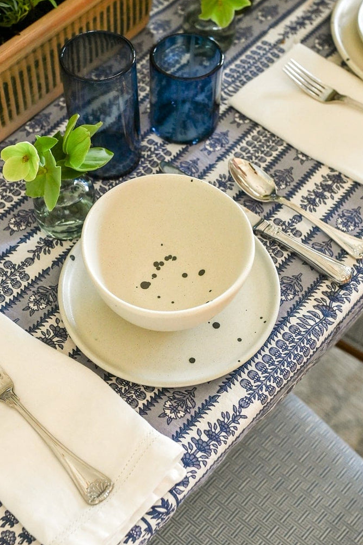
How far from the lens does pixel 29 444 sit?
67 cm

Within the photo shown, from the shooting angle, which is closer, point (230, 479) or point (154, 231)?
point (154, 231)

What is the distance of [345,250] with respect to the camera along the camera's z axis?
2.72 ft

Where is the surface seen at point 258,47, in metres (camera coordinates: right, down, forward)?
(0.11, -0.32, 1.04)

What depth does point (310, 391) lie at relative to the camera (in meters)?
1.60

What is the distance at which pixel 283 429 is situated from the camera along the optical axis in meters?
1.02

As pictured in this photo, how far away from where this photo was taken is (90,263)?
700 millimetres

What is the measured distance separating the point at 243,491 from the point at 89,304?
36 centimetres

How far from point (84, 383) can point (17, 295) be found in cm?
14

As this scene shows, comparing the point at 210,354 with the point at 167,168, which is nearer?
the point at 210,354

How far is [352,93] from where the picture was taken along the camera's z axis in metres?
0.98

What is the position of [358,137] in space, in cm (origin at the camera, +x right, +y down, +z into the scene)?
(23, -17, 94)

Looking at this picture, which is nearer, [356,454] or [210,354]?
[210,354]

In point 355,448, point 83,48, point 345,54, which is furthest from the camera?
point 355,448

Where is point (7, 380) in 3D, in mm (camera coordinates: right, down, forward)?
(-168, 104, 707)

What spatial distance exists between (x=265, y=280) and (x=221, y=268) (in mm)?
52

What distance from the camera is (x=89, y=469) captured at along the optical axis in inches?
26.0

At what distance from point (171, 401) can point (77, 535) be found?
157mm

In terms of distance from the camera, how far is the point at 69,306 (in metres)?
0.76

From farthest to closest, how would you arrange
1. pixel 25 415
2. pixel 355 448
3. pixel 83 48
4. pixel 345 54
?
pixel 355 448 → pixel 345 54 → pixel 83 48 → pixel 25 415

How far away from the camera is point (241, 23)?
107 cm

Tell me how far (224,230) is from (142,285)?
0.10 meters

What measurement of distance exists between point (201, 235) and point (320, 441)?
390mm
